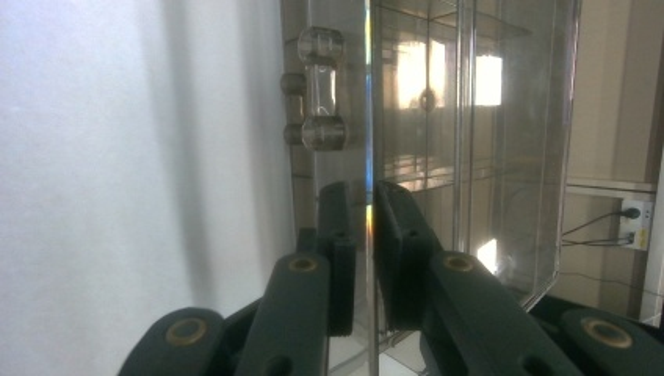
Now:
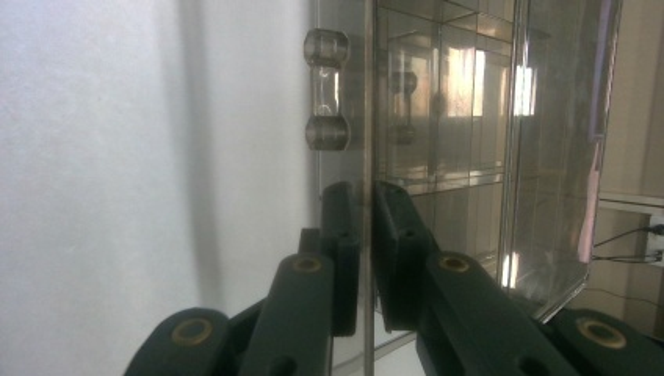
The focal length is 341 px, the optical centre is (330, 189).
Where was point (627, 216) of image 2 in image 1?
[600, 201]
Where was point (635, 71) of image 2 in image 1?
[604, 58]
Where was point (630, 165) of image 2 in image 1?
[602, 151]
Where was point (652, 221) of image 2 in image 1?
[624, 205]
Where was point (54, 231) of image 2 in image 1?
out of view
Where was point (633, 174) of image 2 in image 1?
[605, 160]
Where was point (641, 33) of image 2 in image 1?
[608, 21]
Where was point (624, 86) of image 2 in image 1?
[594, 74]
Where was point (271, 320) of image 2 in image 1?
on the gripper
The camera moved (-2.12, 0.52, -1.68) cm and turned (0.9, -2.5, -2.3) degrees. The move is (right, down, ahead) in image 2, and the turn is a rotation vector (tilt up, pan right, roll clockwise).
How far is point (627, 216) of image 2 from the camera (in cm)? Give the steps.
In image 1: (600, 201)
Lens distortion: small
With the camera's turn undone = (600, 201) rotated by (-0.9, 2.5, 2.3) degrees = (625, 218)
Parallax in x = 625 − 627 = -2 px, too small to triangulate
Depth by eye ≈ 102.1 cm
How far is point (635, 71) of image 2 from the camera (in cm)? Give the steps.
In image 1: (604, 58)
Lens distortion: small
With the camera's turn undone = (604, 58) rotated by (-0.9, 2.5, 2.3) degrees = (633, 71)
Parallax in x = 633 − 635 = -2 px, too small to triangulate
Depth by eye ≈ 99.8 cm
